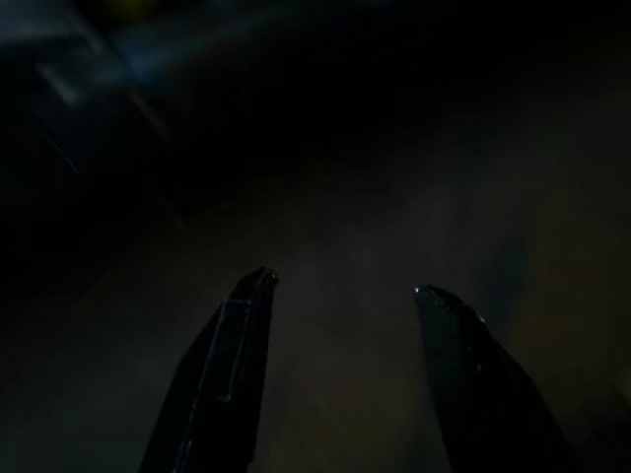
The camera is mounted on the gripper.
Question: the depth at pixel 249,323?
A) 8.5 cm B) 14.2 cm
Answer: A) 8.5 cm

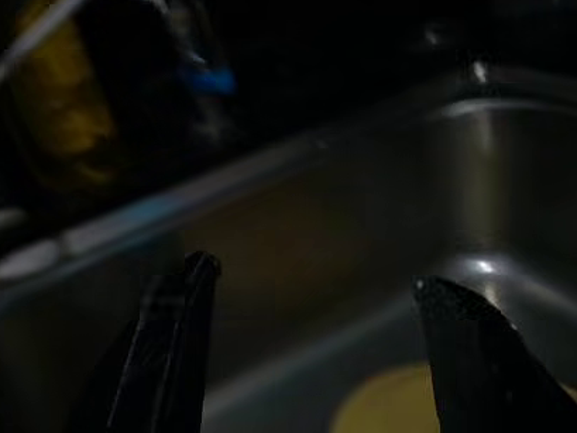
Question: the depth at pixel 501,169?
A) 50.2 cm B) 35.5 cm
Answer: A) 50.2 cm

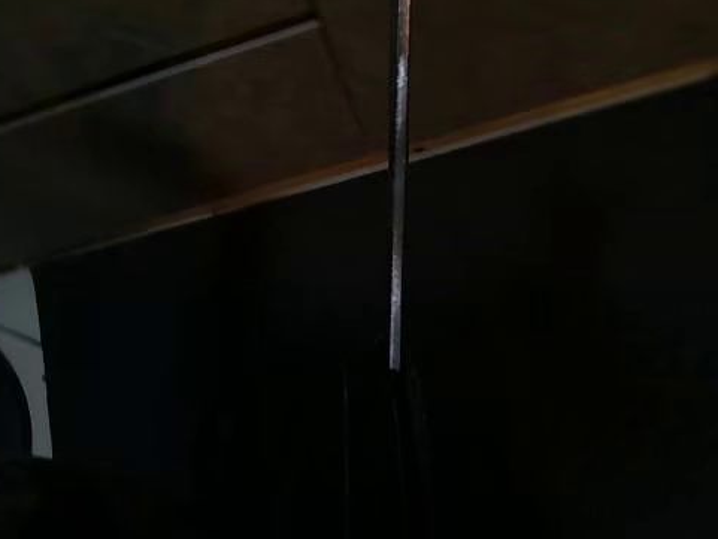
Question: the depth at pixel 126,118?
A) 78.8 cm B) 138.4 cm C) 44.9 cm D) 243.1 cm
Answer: C) 44.9 cm

